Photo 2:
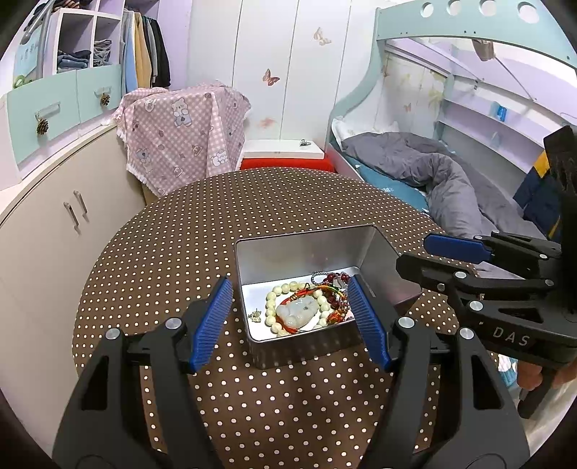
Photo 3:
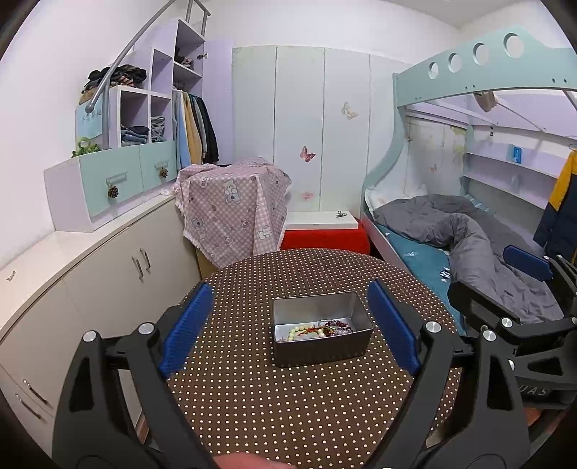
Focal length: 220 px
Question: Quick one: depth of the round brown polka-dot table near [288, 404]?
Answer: 0.221 m

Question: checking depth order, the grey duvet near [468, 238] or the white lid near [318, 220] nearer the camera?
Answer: The grey duvet

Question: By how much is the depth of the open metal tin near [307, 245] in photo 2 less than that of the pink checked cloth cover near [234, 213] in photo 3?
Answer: 0.937 m

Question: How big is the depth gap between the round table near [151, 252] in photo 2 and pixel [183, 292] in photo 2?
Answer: 0.035 m

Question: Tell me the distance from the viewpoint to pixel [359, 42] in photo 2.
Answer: 1.205 m

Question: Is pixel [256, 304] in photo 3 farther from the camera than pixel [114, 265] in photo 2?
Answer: Yes

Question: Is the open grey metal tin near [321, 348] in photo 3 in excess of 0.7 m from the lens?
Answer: No

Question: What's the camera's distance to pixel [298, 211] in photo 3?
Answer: 1.894 m

